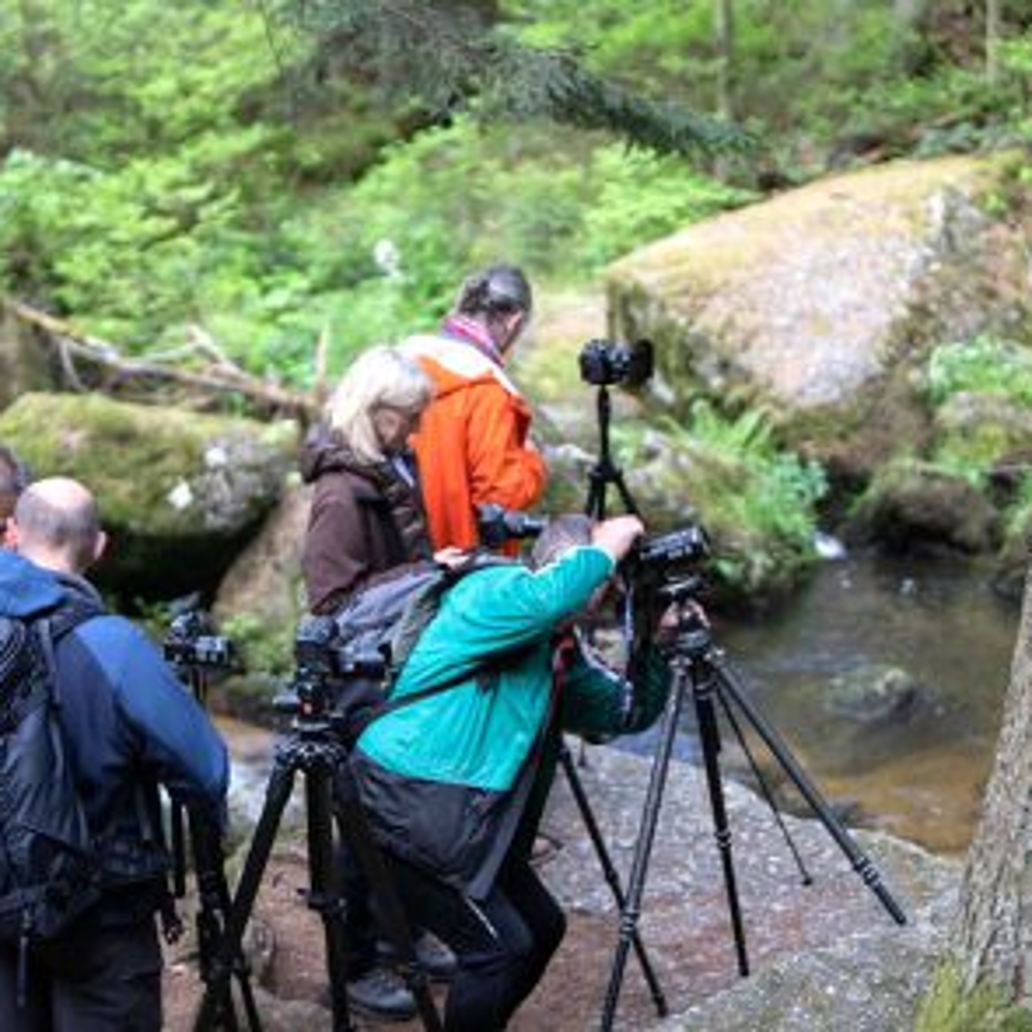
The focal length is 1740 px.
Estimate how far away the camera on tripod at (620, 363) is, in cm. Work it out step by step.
Opposite edges: (577, 363), (654, 363)
Actual size ~ 24.7 cm
Size in the image = 654 - 577 = 77 px
Depth = focal length * actual size / size in the image = 1740 * 24.7 / 77 = 558.2 cm
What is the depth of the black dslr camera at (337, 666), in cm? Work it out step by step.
Opposite edges: (276, 696), (382, 696)
Actual size ~ 24.2 cm
Size in the image = 382 - 276 = 106 px
Depth = focal length * actual size / size in the image = 1740 * 24.2 / 106 = 397.2 cm
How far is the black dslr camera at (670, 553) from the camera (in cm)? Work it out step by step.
Opposite edges: (628, 557), (708, 557)
Actual size ~ 20.8 cm
Size in the image = 708 - 628 = 80 px
Depth = focal length * actual size / size in the image = 1740 * 20.8 / 80 = 452.4 cm
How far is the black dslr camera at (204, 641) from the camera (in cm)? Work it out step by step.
Opposite edges: (162, 646), (236, 647)
Actual size ~ 17.7 cm
Size in the image = sqrt((236 - 162)**2 + (647 - 646)**2) = 74 px
Depth = focal length * actual size / size in the image = 1740 * 17.7 / 74 = 416.2 cm
